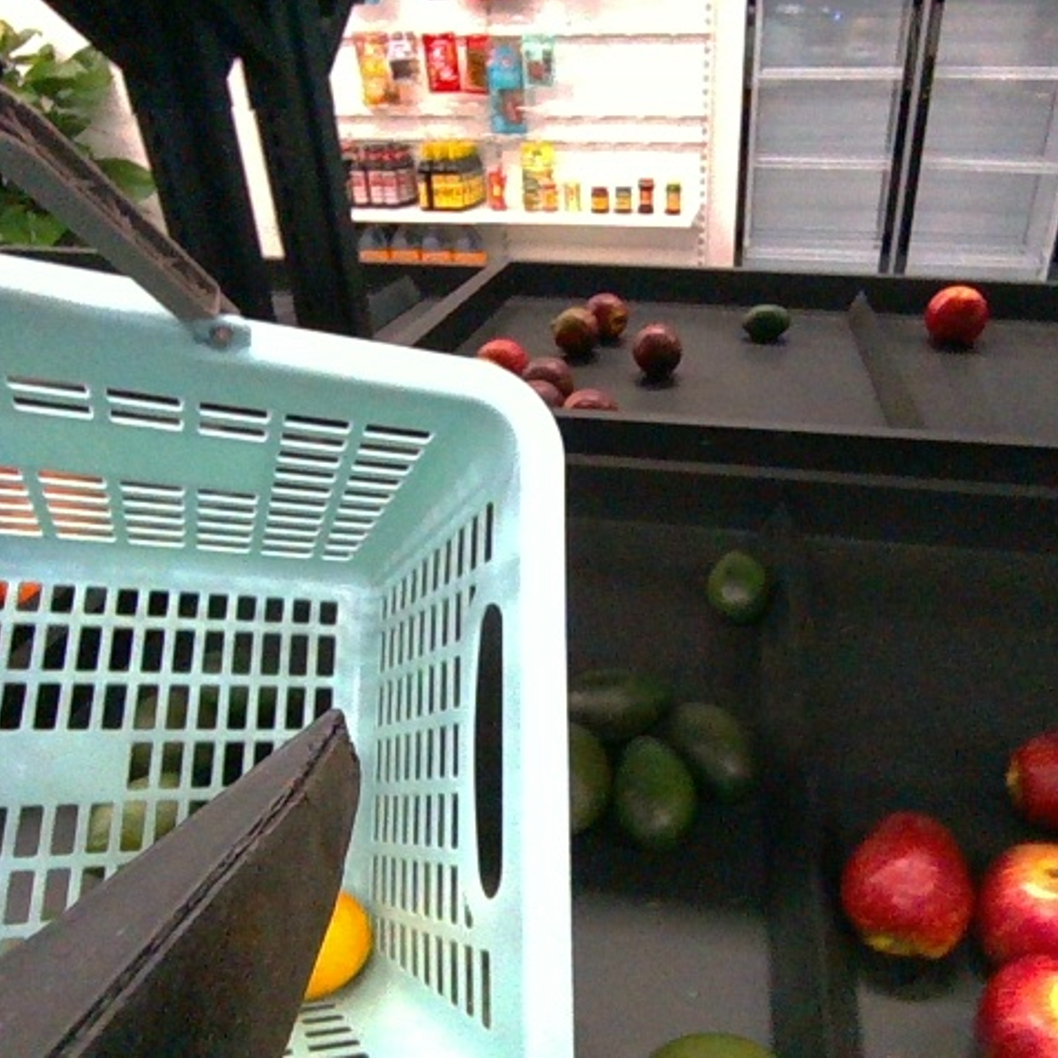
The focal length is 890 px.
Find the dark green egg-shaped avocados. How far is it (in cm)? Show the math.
Position in the image: (659, 792)
Endpoints: (620, 762), (687, 830)
Size in the image = √((687 − 620)² + (830 − 762)²) = 95 px
Physical size ≈ 6.8 cm
Distance = focal length × physical size ÷ size in the image = 890 × 6.8 ÷ 95 = 63.7 cm
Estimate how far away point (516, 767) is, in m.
0.290
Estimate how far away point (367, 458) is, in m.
0.354
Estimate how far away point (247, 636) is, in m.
0.468
